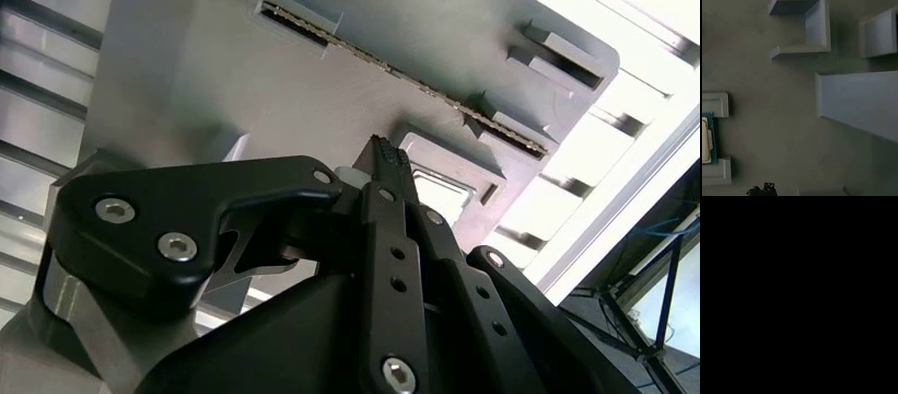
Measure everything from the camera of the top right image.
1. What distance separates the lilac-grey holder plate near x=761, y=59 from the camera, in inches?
approx. 9 in
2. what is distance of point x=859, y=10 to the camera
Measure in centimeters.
approx. 23 cm
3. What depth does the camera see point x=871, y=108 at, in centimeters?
approx. 14 cm
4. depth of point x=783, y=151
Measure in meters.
approx. 0.22 m
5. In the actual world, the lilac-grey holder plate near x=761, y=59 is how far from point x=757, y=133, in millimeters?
approx. 55 mm
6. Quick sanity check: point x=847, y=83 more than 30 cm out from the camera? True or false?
false
